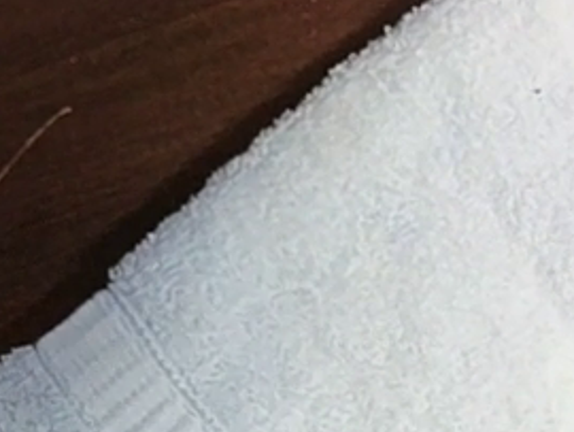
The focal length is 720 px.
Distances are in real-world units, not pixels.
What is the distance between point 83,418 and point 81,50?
0.086 meters

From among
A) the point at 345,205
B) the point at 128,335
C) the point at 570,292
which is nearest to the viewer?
the point at 128,335

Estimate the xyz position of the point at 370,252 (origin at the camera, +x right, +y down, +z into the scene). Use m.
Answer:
(0.021, 0.009, 0.181)

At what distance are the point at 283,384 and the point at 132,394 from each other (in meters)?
0.036

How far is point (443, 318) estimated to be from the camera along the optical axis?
18.8 centimetres

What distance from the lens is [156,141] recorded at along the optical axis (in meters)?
0.169

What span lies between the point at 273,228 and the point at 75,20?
2.75 inches

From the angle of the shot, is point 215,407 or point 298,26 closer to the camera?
point 215,407

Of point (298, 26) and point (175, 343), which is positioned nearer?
point (175, 343)

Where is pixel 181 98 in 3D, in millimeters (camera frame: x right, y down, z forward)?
(-26, -29, 172)

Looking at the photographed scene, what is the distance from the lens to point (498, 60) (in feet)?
0.667

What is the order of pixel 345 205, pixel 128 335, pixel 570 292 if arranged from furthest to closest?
pixel 570 292 → pixel 345 205 → pixel 128 335

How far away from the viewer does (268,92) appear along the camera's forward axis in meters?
0.182

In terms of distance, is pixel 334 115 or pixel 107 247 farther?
pixel 334 115

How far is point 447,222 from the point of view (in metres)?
0.192

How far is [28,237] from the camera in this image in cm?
15.4

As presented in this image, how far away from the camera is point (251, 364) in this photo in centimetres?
16.3

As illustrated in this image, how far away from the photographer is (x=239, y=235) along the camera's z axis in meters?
0.165

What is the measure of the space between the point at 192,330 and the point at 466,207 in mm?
85

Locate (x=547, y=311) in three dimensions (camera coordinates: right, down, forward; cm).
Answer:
(7.7, 2.9, 20.3)

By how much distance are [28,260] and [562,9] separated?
18.3 centimetres

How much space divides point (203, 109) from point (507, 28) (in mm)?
99

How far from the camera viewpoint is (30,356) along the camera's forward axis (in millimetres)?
146
